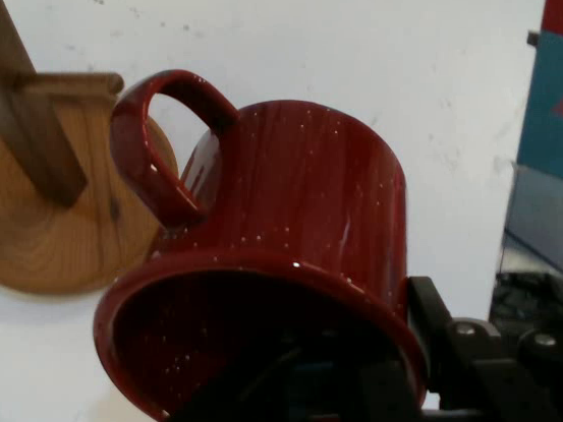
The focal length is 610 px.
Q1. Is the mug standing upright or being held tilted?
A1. Held tilted

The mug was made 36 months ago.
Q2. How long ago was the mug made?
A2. 36 months ago

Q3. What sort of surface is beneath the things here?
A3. A white, speckled surface

Q4. Check: the red mug at (299, 237) nearer than 0.06 metres to camera?
A4. no

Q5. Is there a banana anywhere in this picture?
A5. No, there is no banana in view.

